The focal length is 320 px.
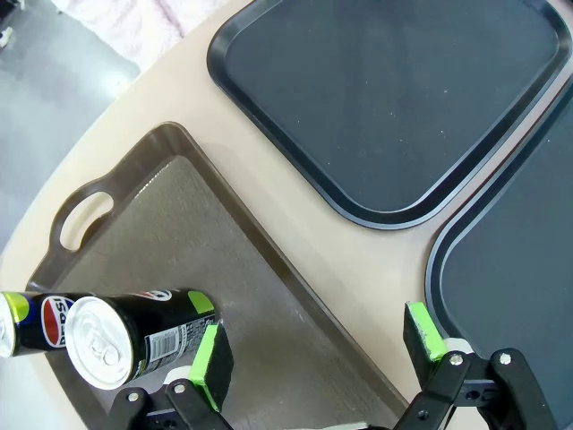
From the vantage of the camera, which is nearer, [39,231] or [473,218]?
[473,218]

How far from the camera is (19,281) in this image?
0.306 m

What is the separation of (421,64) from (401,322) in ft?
0.711

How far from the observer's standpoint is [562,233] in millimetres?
208

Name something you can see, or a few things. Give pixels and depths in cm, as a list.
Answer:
- slim Pepsi can (135, 336): 14.4 cm
- glossy brown tray (269, 243): 23.8 cm

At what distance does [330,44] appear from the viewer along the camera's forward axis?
25.7 cm

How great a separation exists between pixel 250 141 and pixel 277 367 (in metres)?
0.187

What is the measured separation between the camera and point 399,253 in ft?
0.770

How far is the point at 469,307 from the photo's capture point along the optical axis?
218 millimetres

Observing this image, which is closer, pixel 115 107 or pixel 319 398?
pixel 319 398

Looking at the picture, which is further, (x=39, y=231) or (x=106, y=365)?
(x=39, y=231)

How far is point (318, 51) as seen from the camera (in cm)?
25.9

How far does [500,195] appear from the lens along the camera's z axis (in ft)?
0.728

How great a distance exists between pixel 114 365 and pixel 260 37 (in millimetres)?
293

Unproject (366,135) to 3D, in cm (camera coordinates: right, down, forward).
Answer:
(5.9, -7.6, 24.4)

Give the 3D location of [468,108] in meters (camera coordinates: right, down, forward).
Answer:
(0.148, -0.103, 0.231)

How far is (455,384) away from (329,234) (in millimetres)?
176

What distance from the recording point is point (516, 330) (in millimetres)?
209
